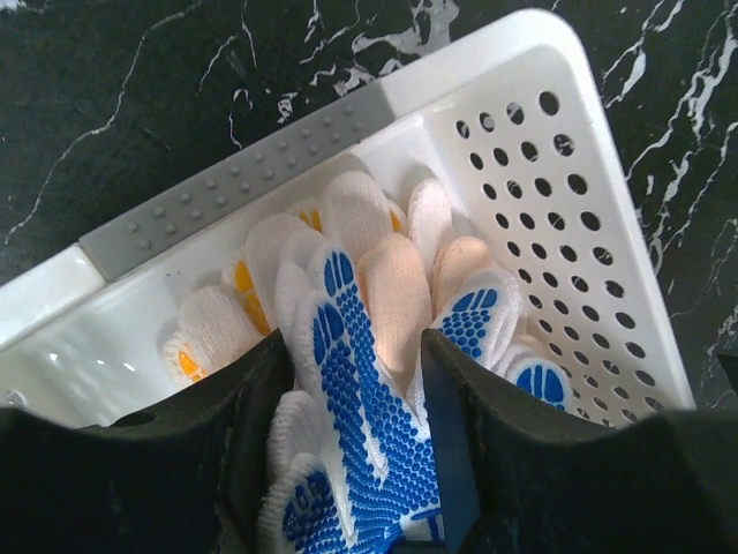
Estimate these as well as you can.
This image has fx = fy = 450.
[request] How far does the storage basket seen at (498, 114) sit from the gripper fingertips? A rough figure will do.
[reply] About 10 centimetres.
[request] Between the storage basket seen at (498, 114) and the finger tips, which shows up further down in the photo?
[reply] The finger tips.
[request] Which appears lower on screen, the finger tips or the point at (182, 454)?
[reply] The point at (182, 454).
